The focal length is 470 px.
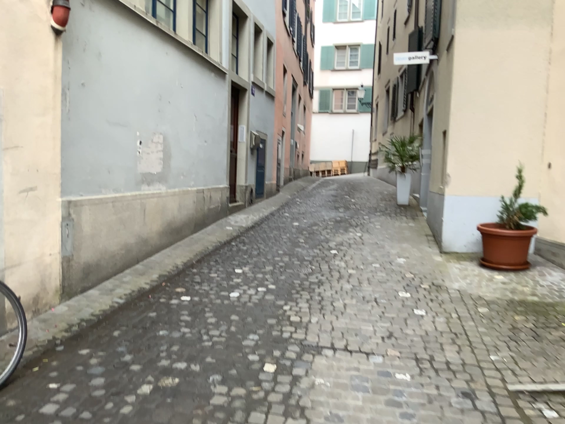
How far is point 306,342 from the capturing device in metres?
3.23

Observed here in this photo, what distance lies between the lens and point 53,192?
3.57 m

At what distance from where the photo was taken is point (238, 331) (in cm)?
339

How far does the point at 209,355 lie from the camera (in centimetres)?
301

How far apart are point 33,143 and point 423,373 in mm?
3016

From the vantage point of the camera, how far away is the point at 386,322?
11.8 ft

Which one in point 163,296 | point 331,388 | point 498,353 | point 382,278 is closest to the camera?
point 331,388

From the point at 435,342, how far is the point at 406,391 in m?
0.74

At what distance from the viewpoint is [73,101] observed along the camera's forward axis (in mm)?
3750

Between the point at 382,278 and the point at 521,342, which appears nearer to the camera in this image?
the point at 521,342

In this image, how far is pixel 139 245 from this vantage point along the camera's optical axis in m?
4.95

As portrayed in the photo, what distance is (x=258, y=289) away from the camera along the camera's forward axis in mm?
4273

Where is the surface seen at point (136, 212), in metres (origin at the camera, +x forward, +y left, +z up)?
(4.86, 1.46, 0.00)

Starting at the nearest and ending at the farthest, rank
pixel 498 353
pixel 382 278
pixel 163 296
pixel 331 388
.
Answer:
pixel 331 388 < pixel 498 353 < pixel 163 296 < pixel 382 278

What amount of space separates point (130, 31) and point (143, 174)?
1420 mm

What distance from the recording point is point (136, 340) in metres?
3.19

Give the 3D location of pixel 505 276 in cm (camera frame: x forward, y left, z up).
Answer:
(482, -234, -66)

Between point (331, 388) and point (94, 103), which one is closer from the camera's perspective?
point (331, 388)

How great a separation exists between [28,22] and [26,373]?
7.51 feet

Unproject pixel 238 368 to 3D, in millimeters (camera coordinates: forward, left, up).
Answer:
(2846, 241, -952)

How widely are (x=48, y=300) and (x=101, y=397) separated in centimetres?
139

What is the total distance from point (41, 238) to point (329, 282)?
2501mm

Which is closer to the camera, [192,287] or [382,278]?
[192,287]
